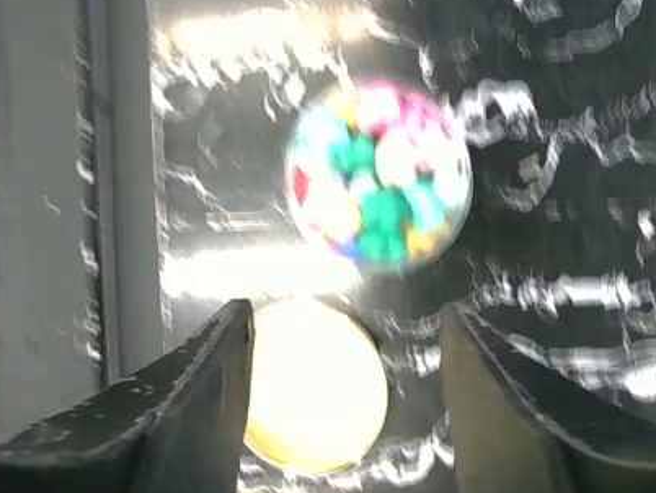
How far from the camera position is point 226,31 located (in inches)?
13.67

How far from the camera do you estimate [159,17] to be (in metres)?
0.352

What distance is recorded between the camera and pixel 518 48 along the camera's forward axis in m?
0.325

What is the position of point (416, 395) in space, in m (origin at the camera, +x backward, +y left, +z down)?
(-0.340, -0.048, 0.079)

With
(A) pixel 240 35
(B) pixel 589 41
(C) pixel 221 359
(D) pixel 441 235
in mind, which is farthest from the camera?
(A) pixel 240 35

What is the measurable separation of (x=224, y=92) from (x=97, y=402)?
0.916 feet

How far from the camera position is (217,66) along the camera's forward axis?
0.349m

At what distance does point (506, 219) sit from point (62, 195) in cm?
24.5

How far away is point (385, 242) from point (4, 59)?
9.68 inches

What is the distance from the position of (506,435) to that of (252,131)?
0.934 ft

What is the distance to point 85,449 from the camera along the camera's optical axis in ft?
0.228

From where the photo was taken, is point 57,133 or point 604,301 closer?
point 604,301

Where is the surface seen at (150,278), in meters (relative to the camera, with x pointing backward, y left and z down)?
(-0.361, 0.098, 0.018)

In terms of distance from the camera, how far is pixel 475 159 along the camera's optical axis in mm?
330

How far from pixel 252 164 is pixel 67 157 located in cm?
10.6

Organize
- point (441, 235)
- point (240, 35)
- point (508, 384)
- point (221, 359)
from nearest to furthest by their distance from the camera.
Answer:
point (508, 384) < point (221, 359) < point (441, 235) < point (240, 35)

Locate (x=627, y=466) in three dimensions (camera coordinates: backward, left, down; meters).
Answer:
(-0.047, -0.022, 0.016)

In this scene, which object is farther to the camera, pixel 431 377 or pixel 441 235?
pixel 431 377

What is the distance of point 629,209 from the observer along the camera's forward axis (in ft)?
1.050

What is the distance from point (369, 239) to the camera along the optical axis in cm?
28.9

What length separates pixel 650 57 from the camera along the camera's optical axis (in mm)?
315

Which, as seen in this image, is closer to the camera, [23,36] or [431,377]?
[431,377]

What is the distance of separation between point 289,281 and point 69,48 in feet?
0.592
